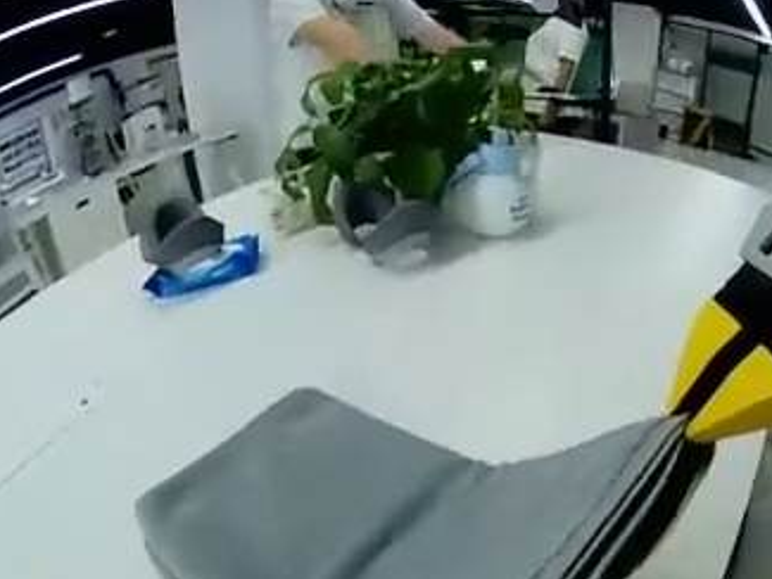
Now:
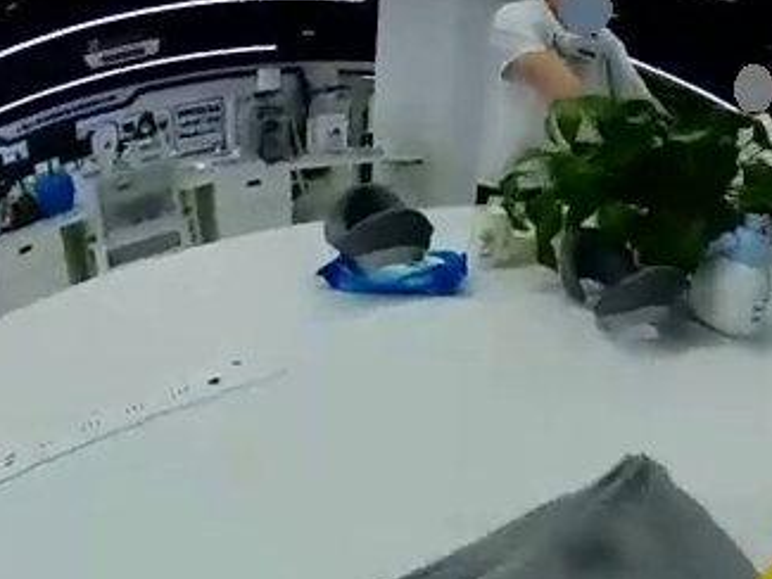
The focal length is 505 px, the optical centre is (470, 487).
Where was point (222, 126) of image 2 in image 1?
[43, 149]
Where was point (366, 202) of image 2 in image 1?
[168, 218]
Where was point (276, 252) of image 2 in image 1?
[109, 276]
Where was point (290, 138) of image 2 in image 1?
[109, 147]
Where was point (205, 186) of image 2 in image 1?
[40, 219]
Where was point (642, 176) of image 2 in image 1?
[383, 129]
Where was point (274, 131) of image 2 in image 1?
[92, 145]
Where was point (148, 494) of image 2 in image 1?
[59, 496]
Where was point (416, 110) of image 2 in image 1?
[223, 88]
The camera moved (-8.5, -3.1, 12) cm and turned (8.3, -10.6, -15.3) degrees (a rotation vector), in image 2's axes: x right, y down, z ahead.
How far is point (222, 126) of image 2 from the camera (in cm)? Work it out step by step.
Same point in image 1: (43, 149)
Lens distortion: too large to triangulate
Depth ≈ 411.5 cm
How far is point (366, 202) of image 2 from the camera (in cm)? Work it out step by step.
Same point in image 1: (168, 218)
Lens distortion: too large to triangulate
Depth ≈ 58.4 cm
